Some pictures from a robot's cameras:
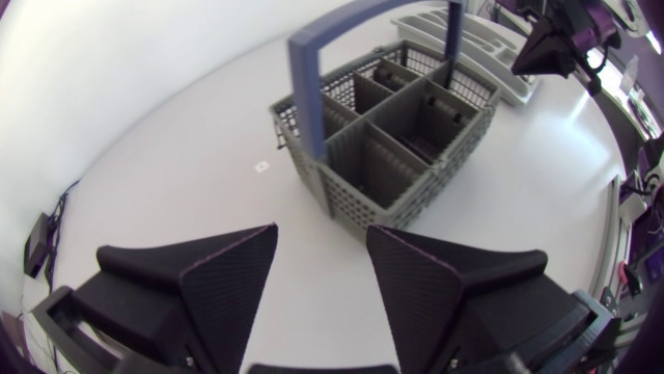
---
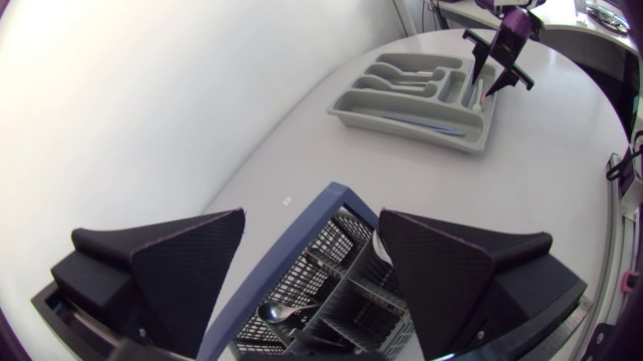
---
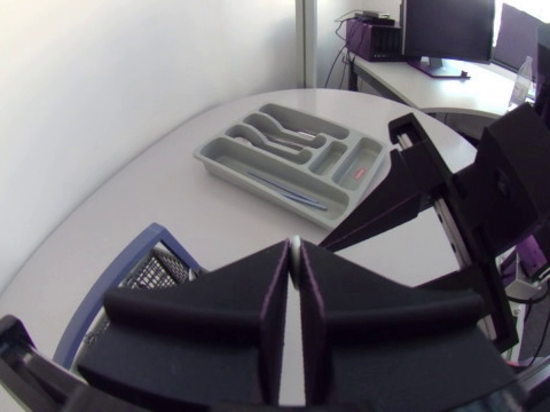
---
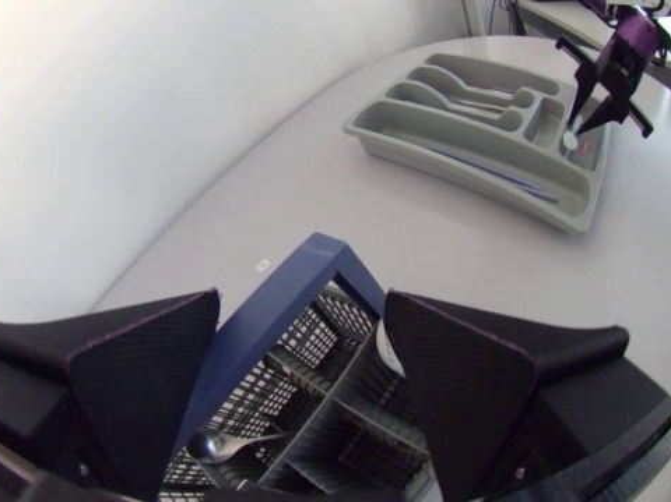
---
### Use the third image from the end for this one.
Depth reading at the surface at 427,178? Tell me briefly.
The depth at the surface at 427,178 is 34.8 centimetres.

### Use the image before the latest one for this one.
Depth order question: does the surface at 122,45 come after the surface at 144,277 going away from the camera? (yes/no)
yes

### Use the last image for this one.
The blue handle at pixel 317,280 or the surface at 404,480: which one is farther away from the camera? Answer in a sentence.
Comparing how far the blue handle at pixel 317,280 and the surface at 404,480 are from the camera, the farther is the surface at 404,480.

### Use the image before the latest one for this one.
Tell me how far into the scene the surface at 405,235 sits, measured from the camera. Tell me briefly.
The depth at the surface at 405,235 is 42.8 centimetres.

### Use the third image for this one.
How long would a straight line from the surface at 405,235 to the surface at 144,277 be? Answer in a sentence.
In the real scene, the surface at 405,235 and the surface at 144,277 are separated by 42.5 centimetres, point to point.

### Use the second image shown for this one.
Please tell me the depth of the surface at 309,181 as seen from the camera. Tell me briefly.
The depth of the surface at 309,181 is 49.1 centimetres.

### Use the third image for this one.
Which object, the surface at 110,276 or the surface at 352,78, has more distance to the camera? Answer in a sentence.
Comparing the surface at 352,78 and the surface at 110,276, the more distant object is the surface at 352,78.

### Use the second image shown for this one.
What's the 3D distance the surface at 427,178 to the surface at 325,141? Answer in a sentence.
From the surface at 427,178 to the surface at 325,141 it is 27.2 centimetres.

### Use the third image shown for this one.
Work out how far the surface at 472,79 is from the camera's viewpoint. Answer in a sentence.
The surface at 472,79 has a depth from the camera of 98.1 centimetres.

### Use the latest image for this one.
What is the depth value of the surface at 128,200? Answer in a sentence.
Looking through the camera, the surface at 128,200 is about 48.6 centimetres away.

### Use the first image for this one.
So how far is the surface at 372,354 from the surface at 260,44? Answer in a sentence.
The distance of the surface at 372,354 from the surface at 260,44 is about 70.2 centimetres.

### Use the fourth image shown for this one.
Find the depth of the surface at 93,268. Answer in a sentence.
Seen from the camera, the surface at 93,268 lies at a depth of 48.1 centimetres.

